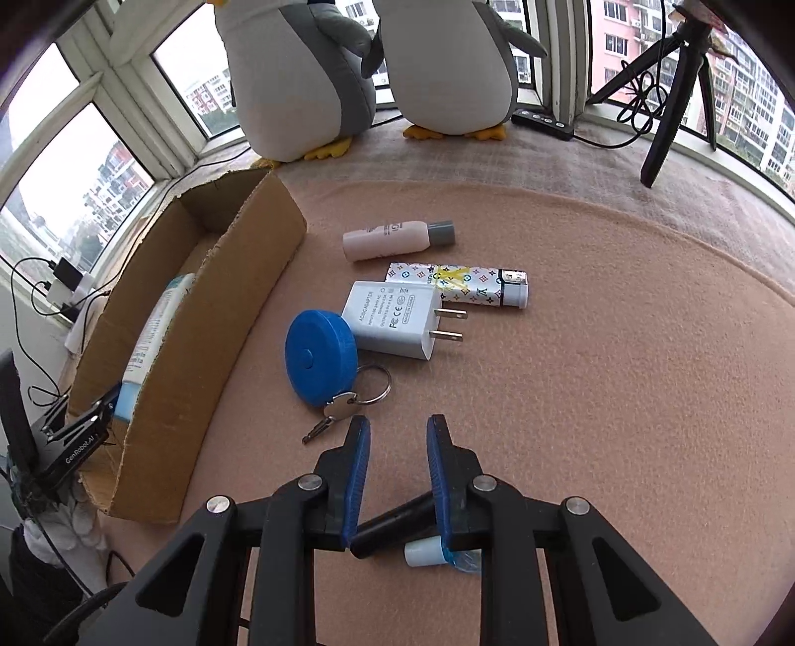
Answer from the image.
If the image is turned a quarter turn counterclockwise, does the patterned lighter end up lower or higher than the blue tape measure?
=> Higher
Imagine a barrier running down the right edge of the frame. Which would be nearer to it sideways, the key located at 329,416 or the patterned lighter?
=> The patterned lighter
Suppose a sound pulse were emitted from the camera. Which would it hit sooner, the small white bottle located at 393,239 or the black cylinder located at 393,530?
=> The black cylinder
